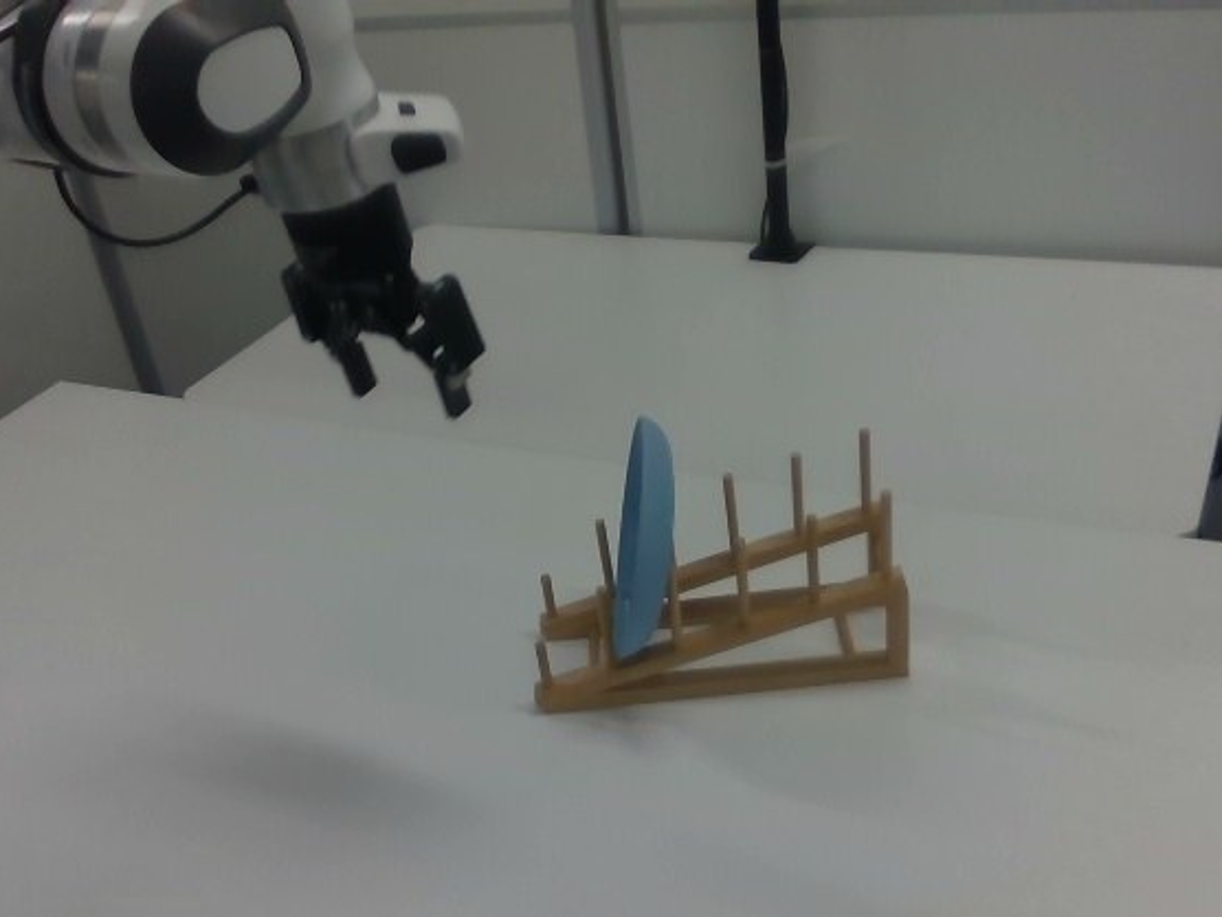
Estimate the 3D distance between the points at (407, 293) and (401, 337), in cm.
3.1
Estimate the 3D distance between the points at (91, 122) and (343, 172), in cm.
14.9
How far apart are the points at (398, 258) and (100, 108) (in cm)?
21.2
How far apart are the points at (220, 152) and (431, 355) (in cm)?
21.1
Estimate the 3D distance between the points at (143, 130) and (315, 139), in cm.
11.9
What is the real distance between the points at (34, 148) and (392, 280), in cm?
22.1
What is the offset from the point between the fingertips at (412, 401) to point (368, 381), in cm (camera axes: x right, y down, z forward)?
-3.5, -1.7, 2.3
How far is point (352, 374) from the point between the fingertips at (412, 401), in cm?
4.9
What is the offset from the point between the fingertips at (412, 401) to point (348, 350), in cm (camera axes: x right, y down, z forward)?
-4.5, -3.6, 0.1
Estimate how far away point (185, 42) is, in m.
0.680
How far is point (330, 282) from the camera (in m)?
0.849
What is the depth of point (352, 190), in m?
0.807
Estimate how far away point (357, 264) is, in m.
0.839
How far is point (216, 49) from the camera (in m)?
0.685
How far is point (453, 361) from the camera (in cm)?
86.9
